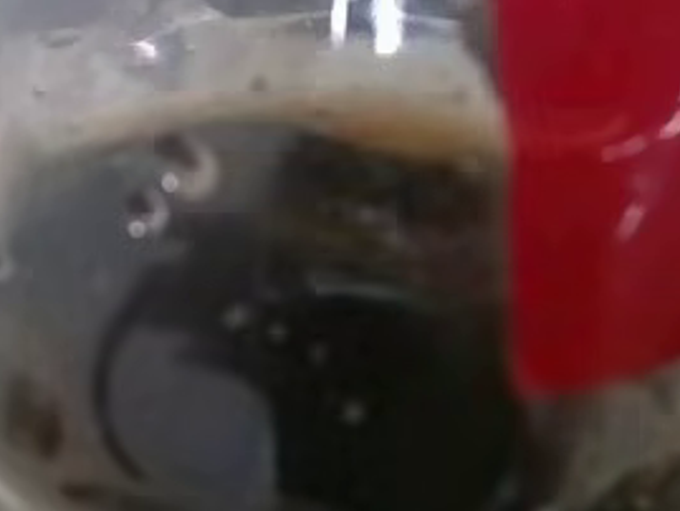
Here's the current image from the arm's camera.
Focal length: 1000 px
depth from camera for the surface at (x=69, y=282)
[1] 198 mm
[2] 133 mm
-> 2
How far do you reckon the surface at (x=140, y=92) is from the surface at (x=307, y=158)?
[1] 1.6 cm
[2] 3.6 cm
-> 2
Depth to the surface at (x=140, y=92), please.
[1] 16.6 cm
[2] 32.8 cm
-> 1
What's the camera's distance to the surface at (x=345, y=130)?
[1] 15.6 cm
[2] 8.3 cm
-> 1
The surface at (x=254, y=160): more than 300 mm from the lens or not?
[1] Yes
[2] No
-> 2
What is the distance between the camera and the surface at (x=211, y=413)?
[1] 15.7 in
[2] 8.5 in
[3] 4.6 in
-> 3
